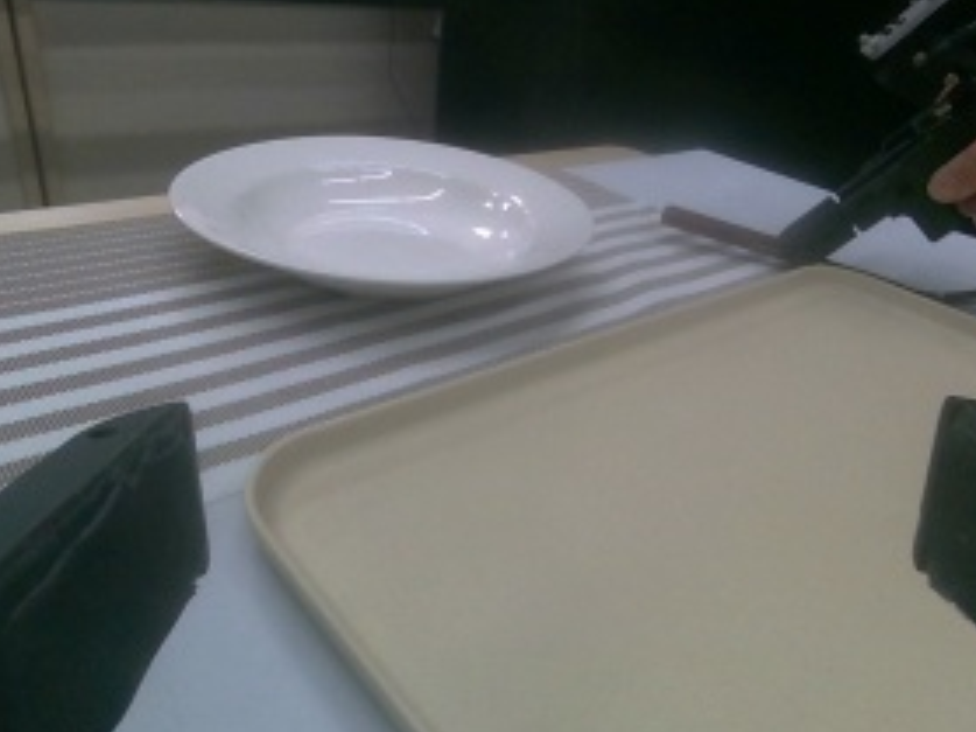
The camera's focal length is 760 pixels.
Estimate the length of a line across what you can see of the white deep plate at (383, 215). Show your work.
Actual span ≈ 20.3 cm
Opposite edges: (180, 217), (589, 217)
Span in pixels = 589 - 180 = 409 px
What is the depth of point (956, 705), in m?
0.20
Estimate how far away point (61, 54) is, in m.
1.31
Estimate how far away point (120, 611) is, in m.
0.07
